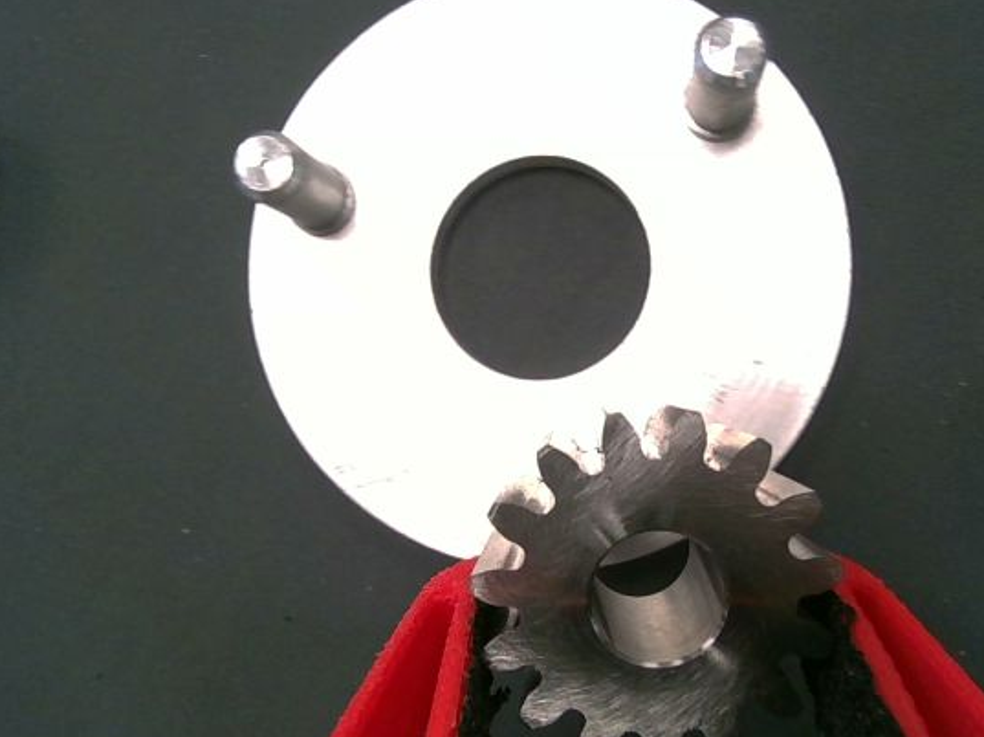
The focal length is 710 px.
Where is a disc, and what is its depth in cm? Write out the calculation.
Pixel: (506, 66)
Endpoints: (256, 334), (827, 154)
Span in the image = √((827 − 256)² + (334 − 154)²) = 599 px
Actual span ≈ 13.5 cm
Distance from the camera = focal length × actual span ÷ span in the image = 710 × 13.5 ÷ 599 = 16.0 cm
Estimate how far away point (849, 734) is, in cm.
7.5
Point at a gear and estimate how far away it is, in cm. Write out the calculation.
Pixel: (656, 662)
Endpoints: (499, 670), (819, 506)
Span in the image = √((819 − 499)² + (670 − 506)²) = 360 px
Actual span ≈ 3.9 cm
Distance from the camera = focal length × actual span ÷ span in the image = 710 × 3.9 ÷ 360 = 7.7 cm
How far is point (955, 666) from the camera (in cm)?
7.1
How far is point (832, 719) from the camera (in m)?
0.079
